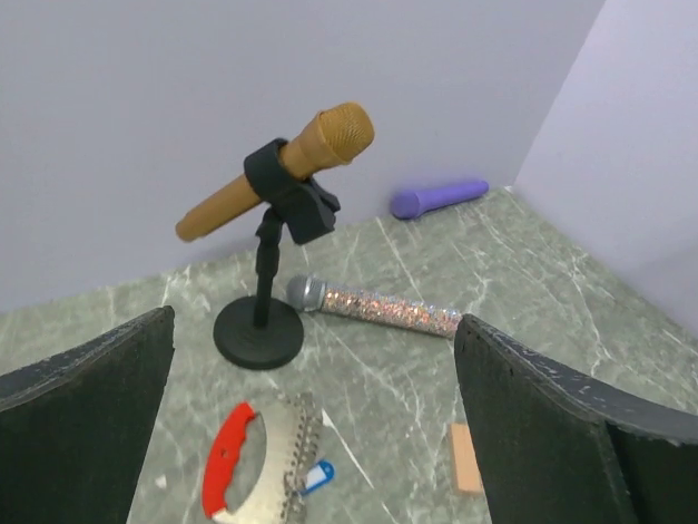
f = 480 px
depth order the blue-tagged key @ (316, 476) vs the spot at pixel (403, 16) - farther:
the spot at pixel (403, 16)
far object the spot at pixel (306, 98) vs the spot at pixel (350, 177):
the spot at pixel (350, 177)
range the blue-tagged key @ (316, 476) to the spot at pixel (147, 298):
0.306 m
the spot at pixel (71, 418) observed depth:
0.089 m
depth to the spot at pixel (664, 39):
0.740 m
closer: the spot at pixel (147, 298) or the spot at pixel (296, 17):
the spot at pixel (296, 17)
